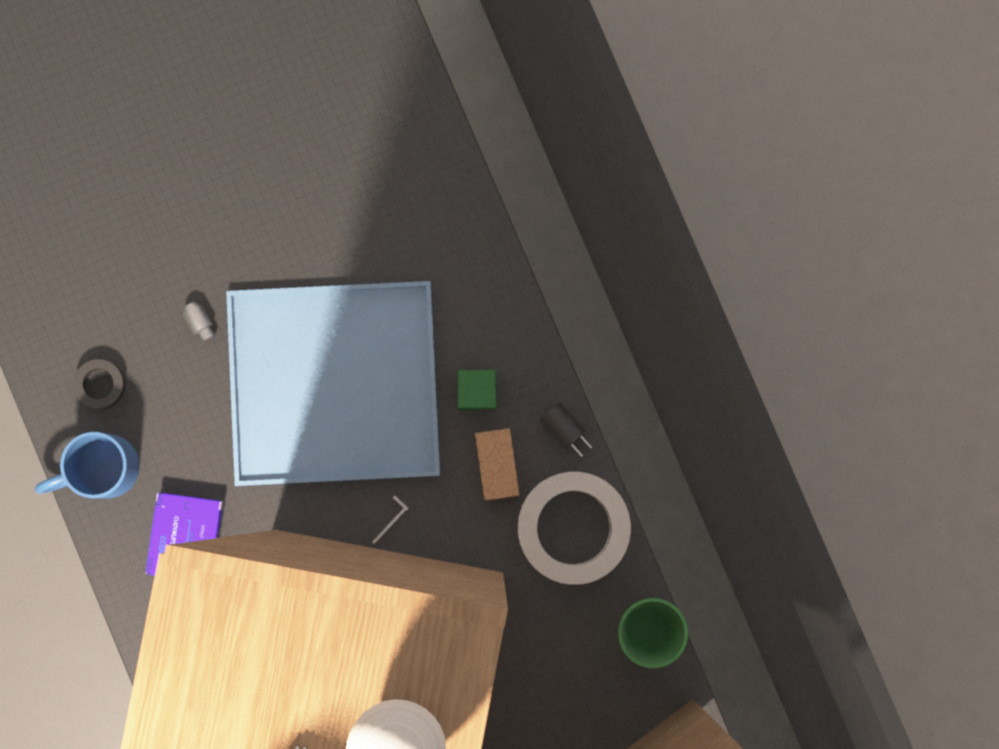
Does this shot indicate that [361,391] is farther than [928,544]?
No

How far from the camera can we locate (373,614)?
4.915ft

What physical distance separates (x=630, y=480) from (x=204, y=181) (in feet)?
3.352

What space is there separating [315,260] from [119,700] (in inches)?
41.37

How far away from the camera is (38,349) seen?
2260mm

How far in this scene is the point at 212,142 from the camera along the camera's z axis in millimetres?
2273

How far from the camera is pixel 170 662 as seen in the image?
1496mm

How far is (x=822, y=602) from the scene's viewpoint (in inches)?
85.77

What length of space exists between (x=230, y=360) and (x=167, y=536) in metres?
0.191

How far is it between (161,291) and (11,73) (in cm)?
27.8

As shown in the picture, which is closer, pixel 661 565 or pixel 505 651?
pixel 505 651

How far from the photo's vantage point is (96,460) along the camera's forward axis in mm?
2250

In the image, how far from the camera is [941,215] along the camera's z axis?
3.116 meters

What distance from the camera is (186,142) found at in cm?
227.3

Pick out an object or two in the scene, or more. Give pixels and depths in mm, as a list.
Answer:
- box (497, 464): 2234 mm

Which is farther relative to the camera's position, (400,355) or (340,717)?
(400,355)

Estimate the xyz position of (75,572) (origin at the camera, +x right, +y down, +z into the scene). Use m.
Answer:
(-0.600, 0.281, 3.083)

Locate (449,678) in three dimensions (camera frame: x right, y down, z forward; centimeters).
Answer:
(-3.4, 20.9, 149.6)
